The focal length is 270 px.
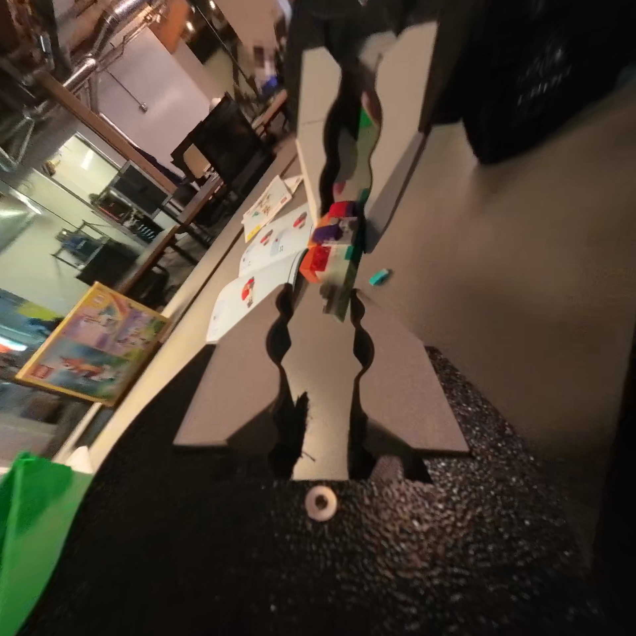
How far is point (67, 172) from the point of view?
479.3 centimetres

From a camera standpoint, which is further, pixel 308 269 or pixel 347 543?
pixel 308 269

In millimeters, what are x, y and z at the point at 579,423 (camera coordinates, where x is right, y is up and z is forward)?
(108, -44, 111)

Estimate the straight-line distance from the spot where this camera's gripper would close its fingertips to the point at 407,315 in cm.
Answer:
7.9

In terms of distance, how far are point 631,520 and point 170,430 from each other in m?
0.150

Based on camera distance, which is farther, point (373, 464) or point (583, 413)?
point (373, 464)

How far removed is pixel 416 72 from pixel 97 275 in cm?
344.2

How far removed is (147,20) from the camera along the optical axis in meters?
4.886

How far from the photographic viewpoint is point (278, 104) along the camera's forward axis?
250.2cm

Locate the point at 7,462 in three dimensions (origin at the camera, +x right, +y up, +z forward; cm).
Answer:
(-416.3, -193.6, 358.1)

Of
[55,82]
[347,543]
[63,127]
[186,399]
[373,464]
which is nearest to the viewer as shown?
[347,543]

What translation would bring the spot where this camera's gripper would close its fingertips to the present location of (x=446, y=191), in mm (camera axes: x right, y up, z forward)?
(116, 99, 89)

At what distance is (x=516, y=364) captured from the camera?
0.136 metres

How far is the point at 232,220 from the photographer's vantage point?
0.720 m

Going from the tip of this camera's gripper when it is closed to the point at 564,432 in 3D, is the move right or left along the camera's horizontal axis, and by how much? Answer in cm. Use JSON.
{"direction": "right", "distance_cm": 10.3}

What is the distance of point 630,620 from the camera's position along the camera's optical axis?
0.267 feet

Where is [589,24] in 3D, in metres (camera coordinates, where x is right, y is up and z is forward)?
(0.168, 0.182, 0.165)

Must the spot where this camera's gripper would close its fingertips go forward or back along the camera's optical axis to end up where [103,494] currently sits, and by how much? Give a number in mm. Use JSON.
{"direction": "back", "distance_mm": 98}

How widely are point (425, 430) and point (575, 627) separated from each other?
0.113 feet

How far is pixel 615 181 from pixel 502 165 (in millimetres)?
80

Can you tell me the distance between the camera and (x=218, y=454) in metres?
0.062

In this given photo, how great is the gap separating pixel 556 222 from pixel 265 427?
20.4 cm

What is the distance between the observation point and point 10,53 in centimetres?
313.1

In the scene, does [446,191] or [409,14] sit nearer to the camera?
[409,14]

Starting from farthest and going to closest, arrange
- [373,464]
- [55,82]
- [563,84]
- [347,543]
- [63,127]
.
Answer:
[63,127], [55,82], [563,84], [373,464], [347,543]

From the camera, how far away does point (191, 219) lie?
2.148 metres

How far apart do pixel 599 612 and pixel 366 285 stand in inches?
8.04
